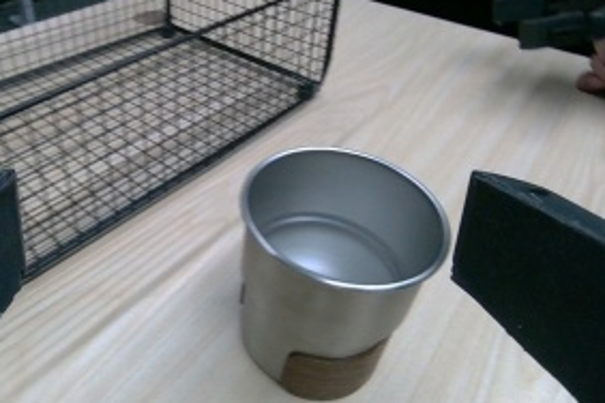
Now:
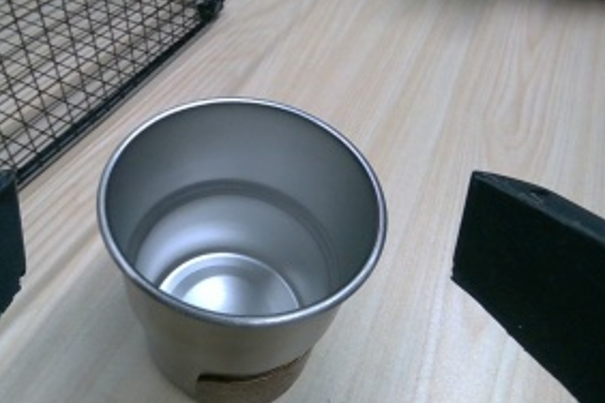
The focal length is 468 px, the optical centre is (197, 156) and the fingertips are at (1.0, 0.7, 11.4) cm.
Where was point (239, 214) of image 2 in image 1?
[328, 242]
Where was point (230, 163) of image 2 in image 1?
[328, 199]
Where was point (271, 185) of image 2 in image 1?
[357, 222]
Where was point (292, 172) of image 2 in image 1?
[376, 212]
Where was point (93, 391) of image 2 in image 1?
[196, 363]
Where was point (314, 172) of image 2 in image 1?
[393, 212]
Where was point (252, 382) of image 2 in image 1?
[331, 364]
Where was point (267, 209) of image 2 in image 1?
[350, 241]
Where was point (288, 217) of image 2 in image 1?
[367, 250]
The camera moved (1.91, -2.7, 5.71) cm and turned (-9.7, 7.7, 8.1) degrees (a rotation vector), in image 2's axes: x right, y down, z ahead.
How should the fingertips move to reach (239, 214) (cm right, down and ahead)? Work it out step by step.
Match in image 1: (328, 242)
Lens distortion: small
With the camera's turn undone = (328, 242) rotated by (9.7, -7.7, -8.1) degrees = (266, 147)
Shift in y = 147 - 214 = -67 px
Pixels from centre = 147 - 156 = -9 px
Depth = (focal length × move down - pixels from centre × move ahead) / shift = (468 × (-2.7) - (-9) × 5.71) / (-67) = (-1263.6 - (-51.39)) / (-67) = -1212.21 / (-67) = 18.1 cm
Right of the camera = (x - centre x) × depth / focal length = (239 - 197) × 18.1 / 468 = 1.6 cm
Down from the camera = (y - centre y) × depth / focal length = (214 - 156) × 18.1 / 468 = 2.2 cm
Offset = (right, down, depth) - fingertips = (1.6, 2.2, 18.1) - (1.0, 0.7, 11.4) = (0.6, 1.5, 6.7) cm
Between the fingers? no
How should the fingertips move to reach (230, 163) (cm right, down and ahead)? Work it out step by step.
Match in image 1: (328, 199)
Lens distortion: small
With the camera's turn undone = (328, 199) rotated by (9.7, -7.7, -8.1) degrees = (262, 106)
Shift in y = 106 - 163 = -57 px
Pixels from centre = 106 - 156 = -50 px
Depth = (focal length × move down - pixels from centre × move ahead) / shift = (468 × (-2.7) - (-50) × 5.71) / (-57) = (-1263.6 - (-285.5)) / (-57) = -978.1 / (-57) = 17.2 cm
Right of the camera = (x - centre x) × depth / focal length = (230 - 197) × 17.2 / 468 = 1.2 cm
Down from the camera = (y - centre y) × depth / focal length = (163 - 156) × 17.2 / 468 = 0.3 cm
Offset = (right, down, depth) - fingertips = (1.2, 0.3, 17.2) - (1.0, 0.7, 11.4) = (0.2, -0.4, 5.8) cm
Between the fingers? no
